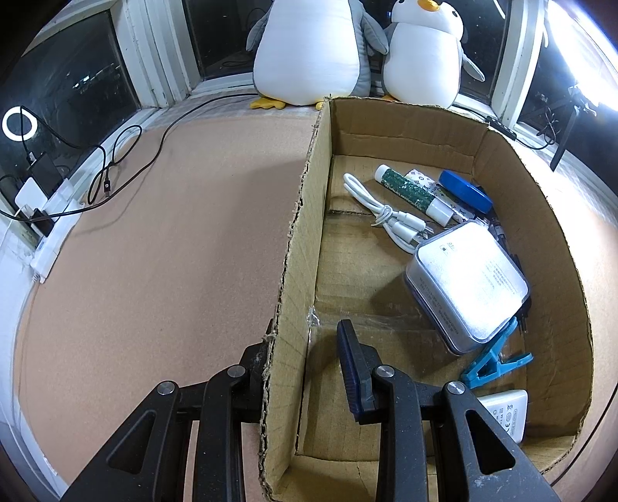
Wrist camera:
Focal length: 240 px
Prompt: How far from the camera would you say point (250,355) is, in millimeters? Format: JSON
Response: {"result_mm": 87}

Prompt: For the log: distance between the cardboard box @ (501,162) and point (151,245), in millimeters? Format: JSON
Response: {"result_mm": 324}

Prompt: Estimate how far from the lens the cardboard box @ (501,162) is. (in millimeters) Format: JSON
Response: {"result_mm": 148}

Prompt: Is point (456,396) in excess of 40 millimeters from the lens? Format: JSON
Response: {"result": true}

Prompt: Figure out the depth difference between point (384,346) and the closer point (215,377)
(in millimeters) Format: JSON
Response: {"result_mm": 52}

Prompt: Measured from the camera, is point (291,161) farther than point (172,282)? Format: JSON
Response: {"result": true}

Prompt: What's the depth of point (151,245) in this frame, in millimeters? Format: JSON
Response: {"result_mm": 178}

